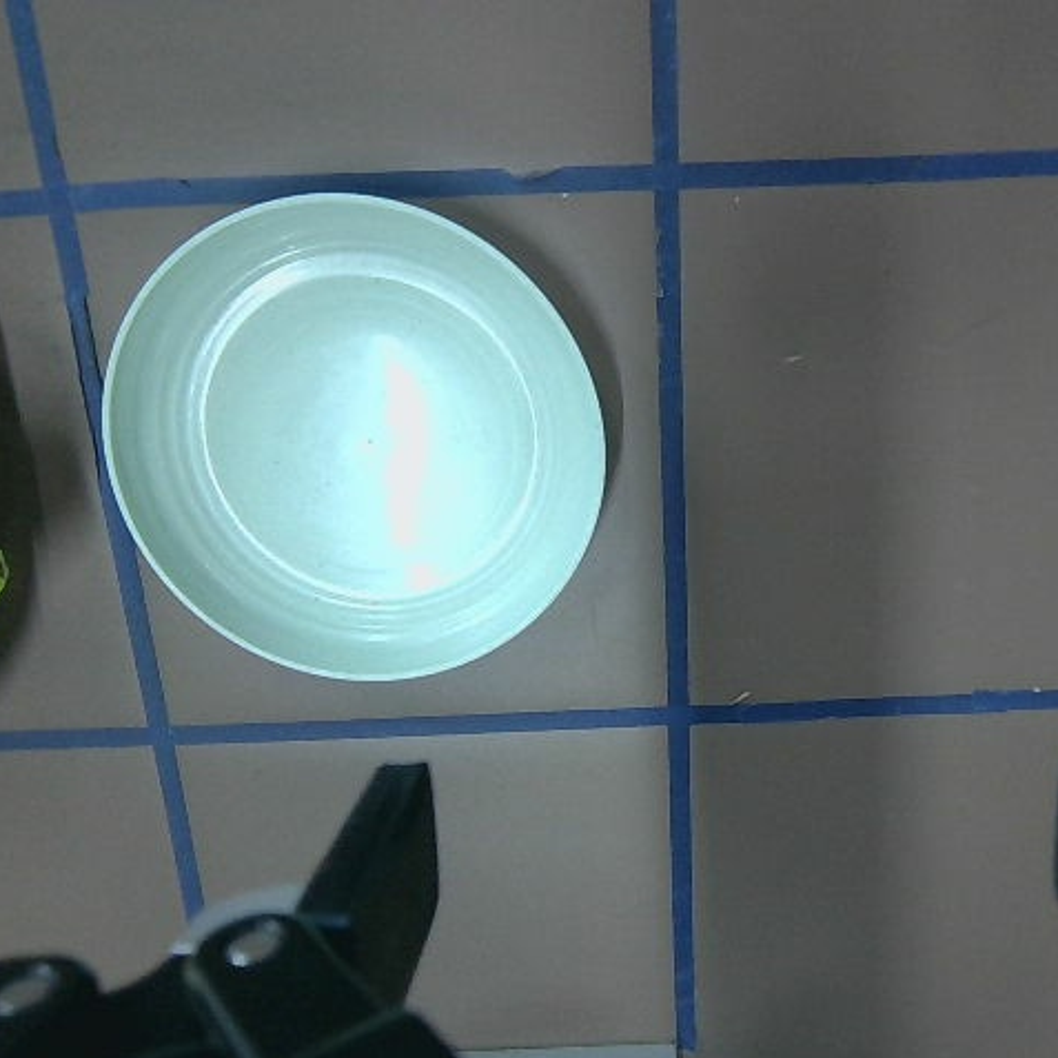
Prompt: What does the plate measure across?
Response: 19.8 cm.

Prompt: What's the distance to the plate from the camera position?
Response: 43.3 cm.

